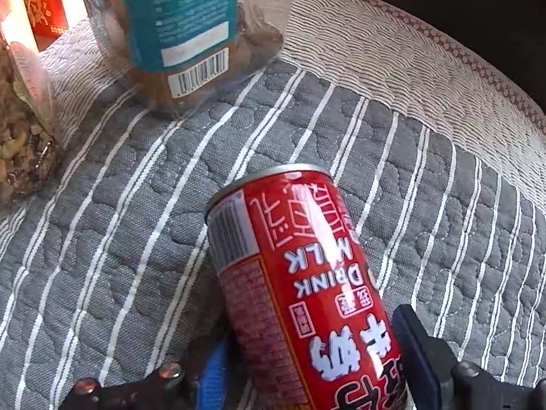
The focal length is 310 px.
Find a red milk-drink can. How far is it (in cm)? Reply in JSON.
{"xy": [304, 306], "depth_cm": 8.7}
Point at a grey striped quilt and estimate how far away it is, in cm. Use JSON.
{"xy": [95, 281], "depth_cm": 10.8}
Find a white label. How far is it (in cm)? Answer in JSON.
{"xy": [177, 84], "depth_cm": 12.5}
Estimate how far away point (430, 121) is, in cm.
18.4
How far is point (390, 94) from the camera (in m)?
0.182
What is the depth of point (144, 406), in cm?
6.0
